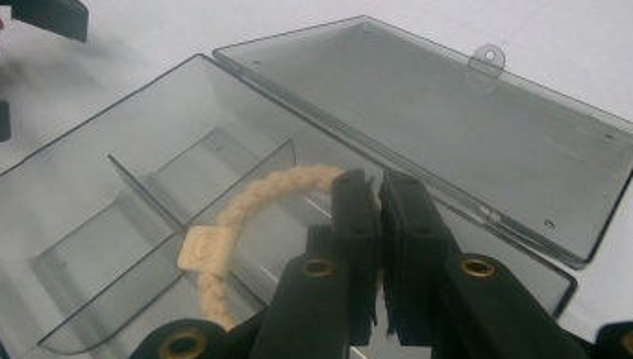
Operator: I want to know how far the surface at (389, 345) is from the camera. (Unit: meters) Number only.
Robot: 0.143
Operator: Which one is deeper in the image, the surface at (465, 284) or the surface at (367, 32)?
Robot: surface at (367, 32)
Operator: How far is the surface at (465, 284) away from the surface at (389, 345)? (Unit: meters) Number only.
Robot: 0.089
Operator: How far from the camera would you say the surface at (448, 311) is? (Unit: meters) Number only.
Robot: 0.065
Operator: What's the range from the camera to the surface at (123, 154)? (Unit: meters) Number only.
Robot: 0.202
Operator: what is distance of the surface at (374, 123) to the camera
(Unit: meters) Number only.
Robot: 0.215
